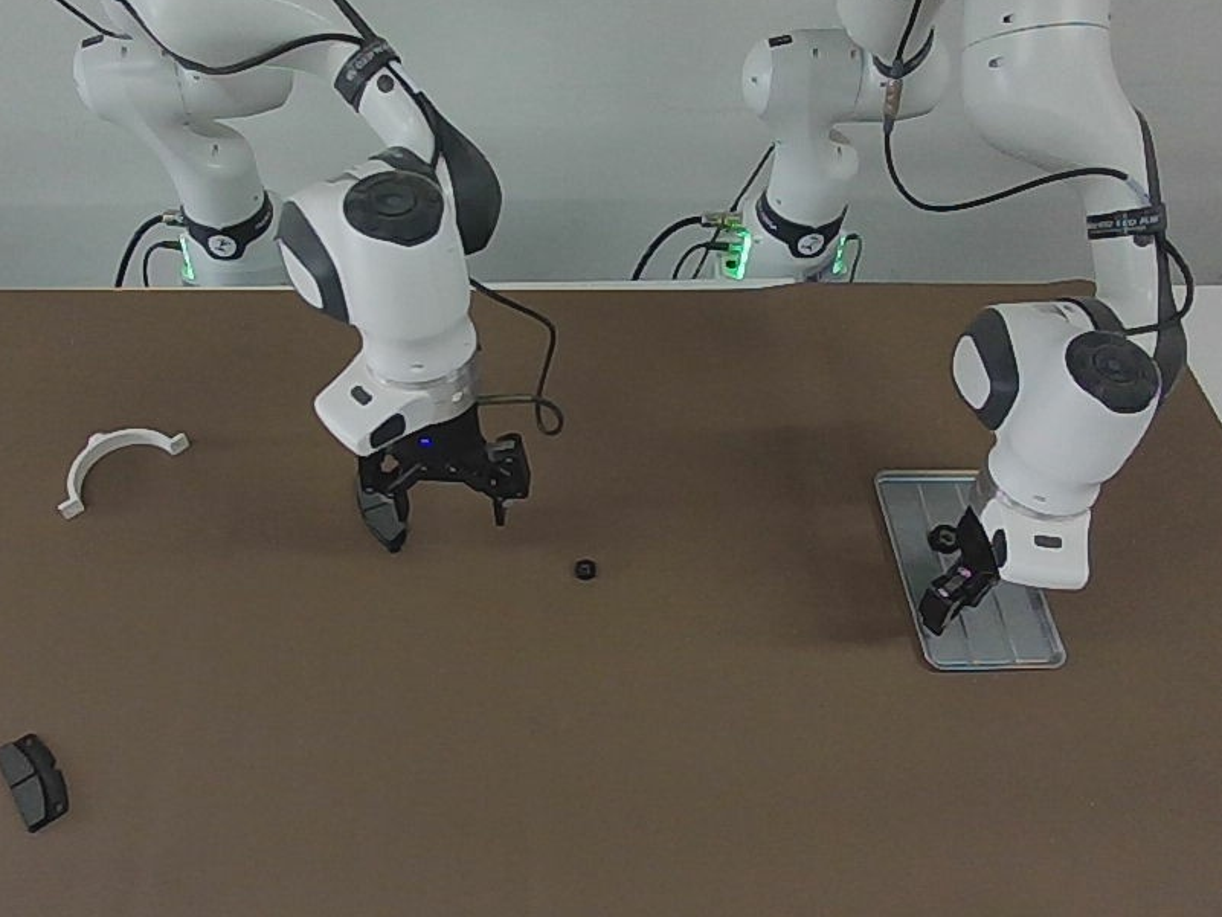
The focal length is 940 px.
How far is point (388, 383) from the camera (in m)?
0.70
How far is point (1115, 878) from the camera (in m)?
0.83
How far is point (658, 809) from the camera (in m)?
0.85
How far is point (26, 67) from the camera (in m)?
1.62
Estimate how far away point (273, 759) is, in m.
0.87
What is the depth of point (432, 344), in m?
0.68
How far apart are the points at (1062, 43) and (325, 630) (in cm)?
82.2
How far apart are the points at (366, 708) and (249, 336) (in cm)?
52.6
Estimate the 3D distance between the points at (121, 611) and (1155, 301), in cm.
99.2
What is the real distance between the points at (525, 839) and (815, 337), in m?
0.72
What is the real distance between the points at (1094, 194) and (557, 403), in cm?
58.4
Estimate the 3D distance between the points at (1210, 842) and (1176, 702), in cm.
13.5
